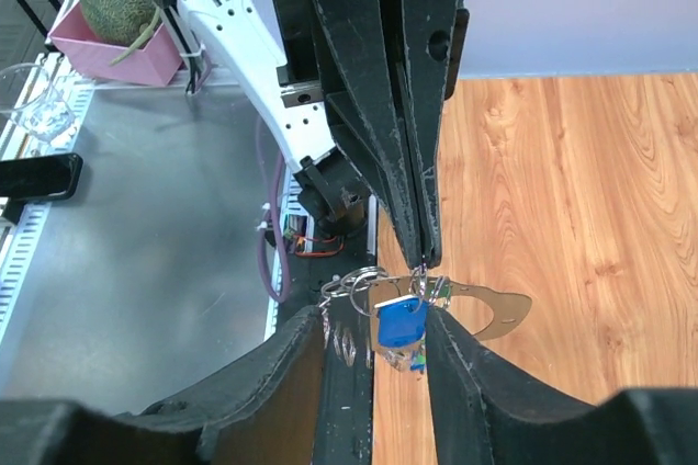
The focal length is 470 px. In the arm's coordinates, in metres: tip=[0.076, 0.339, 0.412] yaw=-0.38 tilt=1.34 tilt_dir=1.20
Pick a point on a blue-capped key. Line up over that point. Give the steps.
Blue-capped key: at (402, 313)
Going straight down, the gripper lands at: (386, 444)
Error right in the image ~ 0.015 m
Error up in the image ~ 0.019 m
Image right, in the arm's axes = (cos(yaw), sin(yaw)) = (cos(-0.38), sin(-0.38)) = (0.929, -0.371)
Image up, in the arm's axes = (-sin(yaw), cos(yaw)) = (0.371, 0.929)
Move = error right * image right + error up * image up = 0.015 * (0.929, -0.371) + 0.019 * (0.371, 0.929) = (0.021, 0.012) m
New position = tip + move = (0.076, 0.339) + (0.021, 0.012) = (0.097, 0.351) m
Length of the move = sqrt(0.021**2 + 0.012**2) = 0.024 m
Already lined up (within 0.02 m)? 0.024 >= 0.02, so no
